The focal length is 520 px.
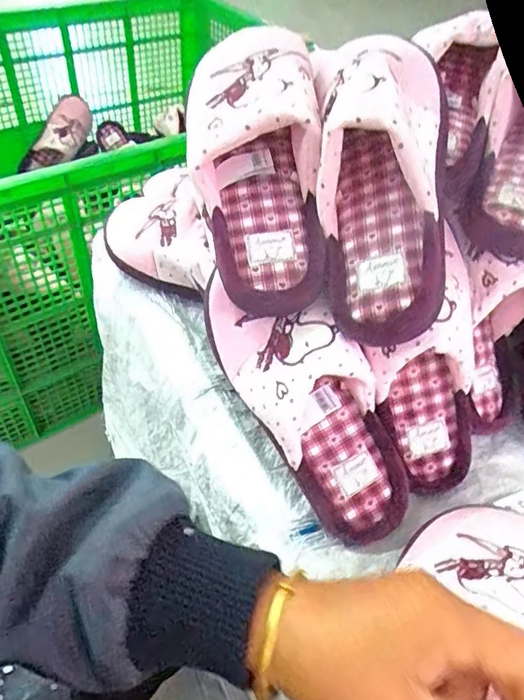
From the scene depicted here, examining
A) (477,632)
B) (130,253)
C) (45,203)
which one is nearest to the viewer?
(477,632)

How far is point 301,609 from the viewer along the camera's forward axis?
247 millimetres

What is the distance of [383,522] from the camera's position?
1.289 ft

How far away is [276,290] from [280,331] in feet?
0.106

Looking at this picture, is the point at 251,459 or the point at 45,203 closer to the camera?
the point at 251,459

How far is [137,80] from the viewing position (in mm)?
1490

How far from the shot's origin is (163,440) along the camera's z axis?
1.850 feet

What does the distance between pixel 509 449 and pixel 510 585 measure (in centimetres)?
17.8

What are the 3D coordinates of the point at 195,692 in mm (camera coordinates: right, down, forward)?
(-93, 484, 741)

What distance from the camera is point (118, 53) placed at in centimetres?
132.1

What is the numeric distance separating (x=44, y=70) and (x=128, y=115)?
0.224 metres

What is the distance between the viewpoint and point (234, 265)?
367 mm

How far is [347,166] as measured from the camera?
1.269ft

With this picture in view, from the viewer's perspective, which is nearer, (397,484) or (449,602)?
(449,602)

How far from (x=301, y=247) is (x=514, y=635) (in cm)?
25.9

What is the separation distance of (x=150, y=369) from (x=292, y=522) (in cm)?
21.5

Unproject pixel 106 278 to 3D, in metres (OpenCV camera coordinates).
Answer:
(-0.174, -0.079, 0.587)

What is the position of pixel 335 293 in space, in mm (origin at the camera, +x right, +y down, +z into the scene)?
(51, -39, 364)

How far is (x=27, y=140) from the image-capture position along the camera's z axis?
4.019ft

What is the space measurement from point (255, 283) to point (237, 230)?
0.047 m

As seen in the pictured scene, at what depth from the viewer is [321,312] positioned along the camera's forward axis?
0.369 meters

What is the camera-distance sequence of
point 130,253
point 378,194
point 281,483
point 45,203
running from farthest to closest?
point 45,203 > point 130,253 > point 281,483 > point 378,194

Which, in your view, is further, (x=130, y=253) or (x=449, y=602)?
(x=130, y=253)
